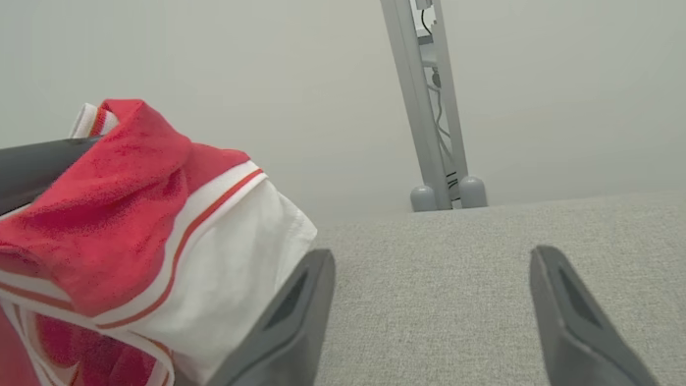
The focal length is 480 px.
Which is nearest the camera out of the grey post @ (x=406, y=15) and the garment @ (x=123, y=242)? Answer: the garment
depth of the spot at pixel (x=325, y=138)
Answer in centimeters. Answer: approx. 73.8 cm
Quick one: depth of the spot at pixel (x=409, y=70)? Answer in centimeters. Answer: approx. 65.7 cm
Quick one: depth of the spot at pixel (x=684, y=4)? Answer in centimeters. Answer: approx. 51.4 cm
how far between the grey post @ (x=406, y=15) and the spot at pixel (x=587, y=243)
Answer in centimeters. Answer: approx. 41.2 cm
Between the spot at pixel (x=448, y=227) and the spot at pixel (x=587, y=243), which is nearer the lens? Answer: the spot at pixel (x=587, y=243)
